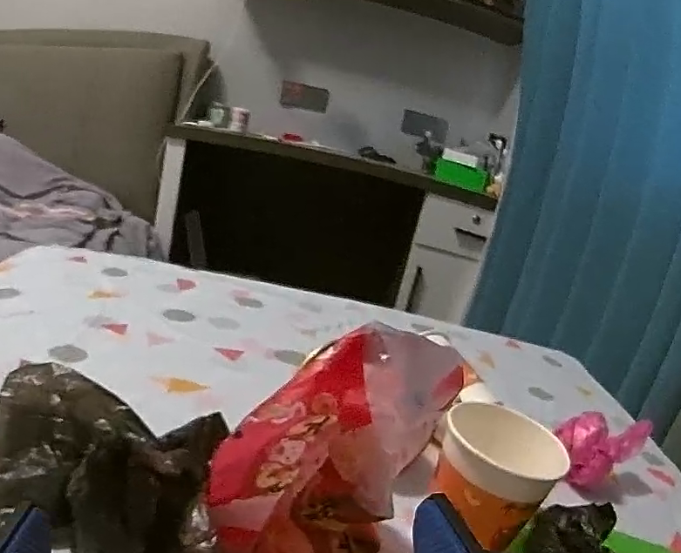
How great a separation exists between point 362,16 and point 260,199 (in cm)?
83.5

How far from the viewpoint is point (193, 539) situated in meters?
0.173

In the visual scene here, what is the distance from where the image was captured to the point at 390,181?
153.1 cm

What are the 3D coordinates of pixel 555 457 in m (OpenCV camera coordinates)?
(0.119, 0.090, 0.258)

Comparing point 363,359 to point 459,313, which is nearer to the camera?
point 363,359

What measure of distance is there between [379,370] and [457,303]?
139.0 cm

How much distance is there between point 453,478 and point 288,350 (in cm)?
26.6

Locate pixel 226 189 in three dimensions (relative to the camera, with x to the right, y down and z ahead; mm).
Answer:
(-357, -286, 1676)

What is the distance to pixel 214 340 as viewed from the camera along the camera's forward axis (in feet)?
1.520

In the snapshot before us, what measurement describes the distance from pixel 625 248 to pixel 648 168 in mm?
152

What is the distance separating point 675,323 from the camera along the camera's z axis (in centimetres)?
67.8

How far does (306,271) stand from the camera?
5.496 feet

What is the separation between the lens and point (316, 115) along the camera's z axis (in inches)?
75.90

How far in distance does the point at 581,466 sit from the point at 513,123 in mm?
1853

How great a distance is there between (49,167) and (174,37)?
660 millimetres

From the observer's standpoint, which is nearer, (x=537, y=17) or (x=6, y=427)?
(x=6, y=427)

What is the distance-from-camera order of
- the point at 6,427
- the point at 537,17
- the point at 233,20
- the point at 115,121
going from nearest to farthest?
the point at 6,427
the point at 537,17
the point at 115,121
the point at 233,20

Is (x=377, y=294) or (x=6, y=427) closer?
(x=6, y=427)

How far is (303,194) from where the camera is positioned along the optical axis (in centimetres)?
162.4

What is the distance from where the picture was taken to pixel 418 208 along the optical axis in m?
1.503

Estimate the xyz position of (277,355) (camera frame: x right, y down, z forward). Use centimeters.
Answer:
(-5.5, 7.0, 46.5)

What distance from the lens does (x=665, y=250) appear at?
29.37 inches

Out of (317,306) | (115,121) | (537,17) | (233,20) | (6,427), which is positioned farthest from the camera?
(233,20)
